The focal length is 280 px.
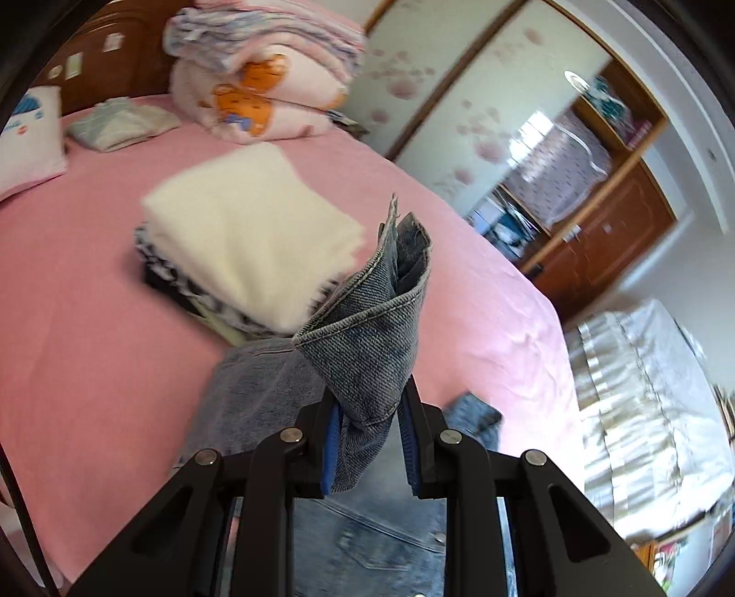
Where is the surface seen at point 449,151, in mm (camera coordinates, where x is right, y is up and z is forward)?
(583, 1134, 1728)

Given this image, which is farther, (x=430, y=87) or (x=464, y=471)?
(x=430, y=87)

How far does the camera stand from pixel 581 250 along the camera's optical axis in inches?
83.65

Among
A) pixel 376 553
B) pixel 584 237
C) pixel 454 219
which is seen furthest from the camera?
pixel 584 237

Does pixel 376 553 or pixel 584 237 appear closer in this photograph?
pixel 376 553

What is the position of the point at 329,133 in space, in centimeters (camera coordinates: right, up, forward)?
(-19.2, 89.9, 122.6)

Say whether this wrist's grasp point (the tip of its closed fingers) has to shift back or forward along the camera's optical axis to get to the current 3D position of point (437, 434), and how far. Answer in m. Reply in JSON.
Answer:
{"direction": "back", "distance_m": 0.052}

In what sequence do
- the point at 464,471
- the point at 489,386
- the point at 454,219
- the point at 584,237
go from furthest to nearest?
1. the point at 584,237
2. the point at 454,219
3. the point at 489,386
4. the point at 464,471

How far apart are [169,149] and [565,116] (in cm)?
224.3

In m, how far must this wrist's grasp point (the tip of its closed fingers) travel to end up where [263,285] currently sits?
0.202

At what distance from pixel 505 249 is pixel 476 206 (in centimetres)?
50.4

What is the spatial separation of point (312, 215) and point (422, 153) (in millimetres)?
1809

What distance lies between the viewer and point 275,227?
0.330m

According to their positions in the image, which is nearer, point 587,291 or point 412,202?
point 412,202

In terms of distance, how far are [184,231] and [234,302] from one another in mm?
103

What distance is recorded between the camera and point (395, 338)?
0.085 metres

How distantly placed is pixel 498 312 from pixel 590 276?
2279 mm

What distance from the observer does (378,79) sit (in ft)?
5.066

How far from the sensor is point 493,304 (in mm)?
912

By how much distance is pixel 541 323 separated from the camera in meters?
1.077

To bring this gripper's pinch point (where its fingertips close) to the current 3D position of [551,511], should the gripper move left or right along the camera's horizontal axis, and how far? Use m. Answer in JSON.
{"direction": "right", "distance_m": 0.044}

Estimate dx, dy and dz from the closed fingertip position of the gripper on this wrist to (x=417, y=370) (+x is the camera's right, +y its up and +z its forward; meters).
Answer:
(0.093, -0.076, 0.382)

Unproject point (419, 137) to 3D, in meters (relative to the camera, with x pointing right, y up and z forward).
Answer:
(0.379, 1.250, 1.741)

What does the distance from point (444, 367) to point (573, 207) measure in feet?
6.541

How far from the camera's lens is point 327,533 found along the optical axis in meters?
0.246

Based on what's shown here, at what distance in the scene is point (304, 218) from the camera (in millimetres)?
373

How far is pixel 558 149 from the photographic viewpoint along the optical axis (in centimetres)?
141.6
